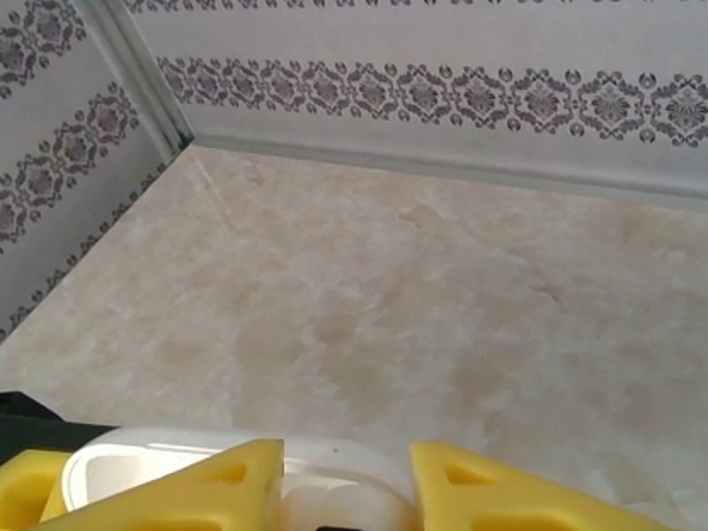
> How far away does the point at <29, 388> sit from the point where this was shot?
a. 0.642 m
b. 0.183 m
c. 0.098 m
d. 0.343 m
a. 0.642 m
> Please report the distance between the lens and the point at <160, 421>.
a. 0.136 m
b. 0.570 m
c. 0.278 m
b. 0.570 m
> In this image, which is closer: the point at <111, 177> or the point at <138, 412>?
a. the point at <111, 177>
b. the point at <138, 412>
b. the point at <138, 412>
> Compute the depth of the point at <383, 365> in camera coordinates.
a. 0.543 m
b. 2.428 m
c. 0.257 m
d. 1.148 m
a. 0.543 m
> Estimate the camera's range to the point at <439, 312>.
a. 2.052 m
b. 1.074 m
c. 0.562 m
c. 0.562 m
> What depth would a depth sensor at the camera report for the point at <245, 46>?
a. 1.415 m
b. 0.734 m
b. 0.734 m
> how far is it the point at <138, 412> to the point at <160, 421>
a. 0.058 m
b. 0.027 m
b. 0.027 m
